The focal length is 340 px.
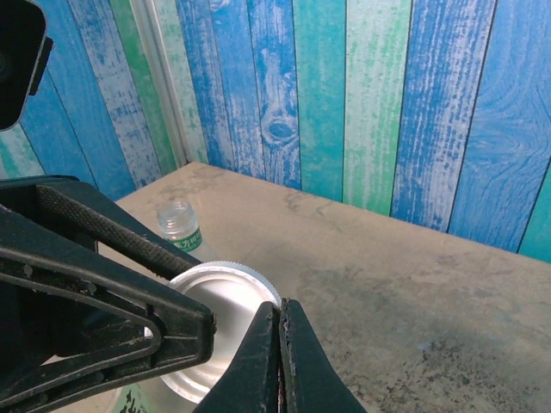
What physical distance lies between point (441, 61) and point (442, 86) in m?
0.032

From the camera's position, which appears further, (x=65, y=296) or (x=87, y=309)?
(x=87, y=309)

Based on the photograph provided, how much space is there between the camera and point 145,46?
745 mm

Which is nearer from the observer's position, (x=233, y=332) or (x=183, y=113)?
(x=233, y=332)

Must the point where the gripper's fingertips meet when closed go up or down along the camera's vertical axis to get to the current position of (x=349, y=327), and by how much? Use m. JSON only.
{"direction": "down", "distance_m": 0.112}

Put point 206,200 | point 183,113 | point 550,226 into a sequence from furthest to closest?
point 183,113 → point 206,200 → point 550,226

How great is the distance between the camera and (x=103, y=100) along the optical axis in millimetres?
709

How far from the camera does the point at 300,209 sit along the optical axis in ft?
2.037

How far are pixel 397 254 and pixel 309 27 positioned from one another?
376mm

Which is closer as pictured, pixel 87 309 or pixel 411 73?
pixel 87 309

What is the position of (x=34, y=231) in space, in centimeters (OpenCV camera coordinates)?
(-6.6, 0.7, 9.2)

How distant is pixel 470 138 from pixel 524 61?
0.348 feet

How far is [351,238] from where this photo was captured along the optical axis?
53.3 cm

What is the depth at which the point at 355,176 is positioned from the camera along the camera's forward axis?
0.601 meters

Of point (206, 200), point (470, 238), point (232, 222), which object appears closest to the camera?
point (470, 238)

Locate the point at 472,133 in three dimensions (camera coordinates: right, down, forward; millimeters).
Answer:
(265, -95, 451)

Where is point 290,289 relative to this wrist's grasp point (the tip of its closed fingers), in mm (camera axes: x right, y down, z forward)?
(19, 82, 361)

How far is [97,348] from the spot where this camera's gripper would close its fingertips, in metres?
0.078

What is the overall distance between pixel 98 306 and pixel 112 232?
40mm

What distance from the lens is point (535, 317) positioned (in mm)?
378

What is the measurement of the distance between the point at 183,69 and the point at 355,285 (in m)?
0.602

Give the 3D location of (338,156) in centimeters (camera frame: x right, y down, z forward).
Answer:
(11.3, -8.7, 60.4)

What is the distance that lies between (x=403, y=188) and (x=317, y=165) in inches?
6.55

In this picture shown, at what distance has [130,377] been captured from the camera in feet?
0.296

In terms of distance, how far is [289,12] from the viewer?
0.539 meters

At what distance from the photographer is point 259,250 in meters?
0.532

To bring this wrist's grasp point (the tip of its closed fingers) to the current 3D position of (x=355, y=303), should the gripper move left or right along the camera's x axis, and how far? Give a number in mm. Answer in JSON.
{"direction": "right", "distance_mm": 100}
